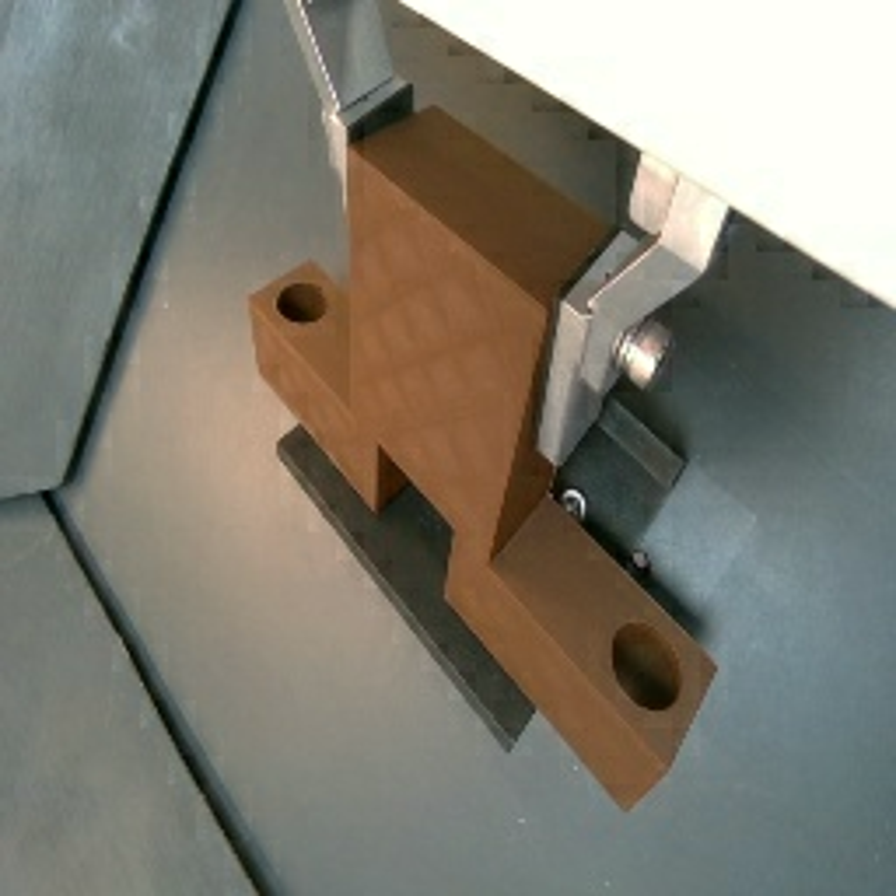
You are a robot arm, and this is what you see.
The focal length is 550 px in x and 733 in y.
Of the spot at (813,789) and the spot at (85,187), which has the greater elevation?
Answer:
spot at (85,187)
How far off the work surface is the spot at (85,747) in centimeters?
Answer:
3.0
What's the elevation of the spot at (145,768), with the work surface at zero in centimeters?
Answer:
1.8
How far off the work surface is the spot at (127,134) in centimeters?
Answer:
2.3
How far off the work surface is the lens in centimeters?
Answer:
20.2
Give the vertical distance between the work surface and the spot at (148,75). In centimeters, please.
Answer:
2.3
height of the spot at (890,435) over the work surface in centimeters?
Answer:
0.0
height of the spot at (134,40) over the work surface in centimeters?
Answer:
3.0
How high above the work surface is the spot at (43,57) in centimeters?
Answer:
5.1
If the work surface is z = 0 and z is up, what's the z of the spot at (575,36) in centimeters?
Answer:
12.6
